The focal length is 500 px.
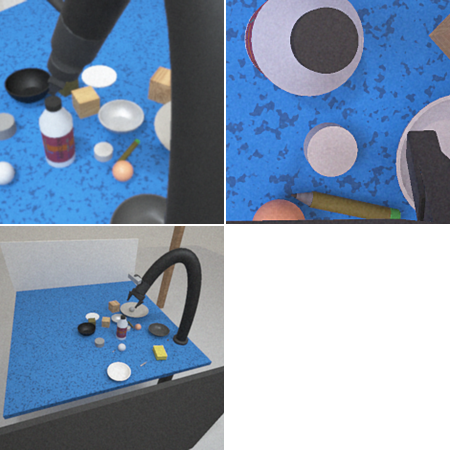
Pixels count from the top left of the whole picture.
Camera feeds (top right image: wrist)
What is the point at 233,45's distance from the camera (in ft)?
1.20

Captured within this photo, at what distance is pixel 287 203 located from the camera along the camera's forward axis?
0.37 meters

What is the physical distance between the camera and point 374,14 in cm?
38.4

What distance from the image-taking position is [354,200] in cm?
39.4

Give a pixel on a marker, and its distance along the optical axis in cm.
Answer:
(347,206), 38.8 cm

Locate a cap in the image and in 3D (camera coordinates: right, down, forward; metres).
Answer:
(330, 149), at (-0.006, 0.028, 0.373)

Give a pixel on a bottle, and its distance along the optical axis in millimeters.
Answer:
[308, 40], 225 millimeters
